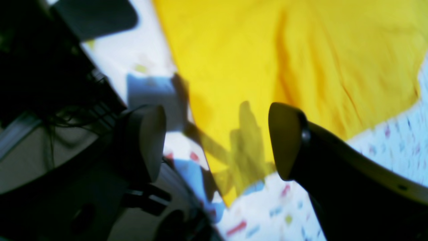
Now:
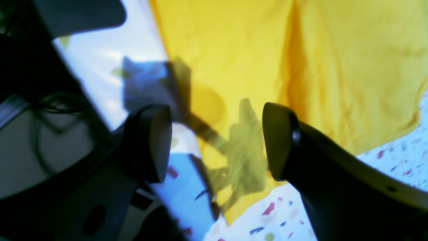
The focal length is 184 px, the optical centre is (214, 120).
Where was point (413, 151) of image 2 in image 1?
[419, 126]
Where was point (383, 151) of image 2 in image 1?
[389, 127]
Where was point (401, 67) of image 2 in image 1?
[394, 44]
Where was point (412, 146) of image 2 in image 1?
[417, 121]
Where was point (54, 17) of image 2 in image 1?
[80, 25]
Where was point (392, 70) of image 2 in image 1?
[385, 48]
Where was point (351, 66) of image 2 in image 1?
[345, 46]
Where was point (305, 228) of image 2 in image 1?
hidden
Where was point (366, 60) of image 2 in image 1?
[359, 40]
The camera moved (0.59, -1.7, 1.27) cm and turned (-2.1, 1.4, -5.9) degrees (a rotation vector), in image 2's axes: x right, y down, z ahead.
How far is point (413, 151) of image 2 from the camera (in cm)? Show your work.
Same point in image 1: (419, 126)
Lens distortion: too large to triangulate
Estimated depth ≈ 27.9 cm
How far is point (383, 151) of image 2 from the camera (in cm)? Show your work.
Same point in image 1: (389, 127)
Lens distortion: small
Corrected for the turn = (389, 127) rotated by (2.1, -1.4, 5.9) degrees = (379, 137)
Shift in y = 137 - 151 = -14 px
Pixels from centre = 137 - 120 = 17 px
Depth = (focal length * move down - pixels from centre * move ahead) / shift = (184 * (-1.7) - 17 * 1.27) / (-14) = (-312.8 - 21.59) / (-14) = -334.39 / (-14) = 23.9 cm
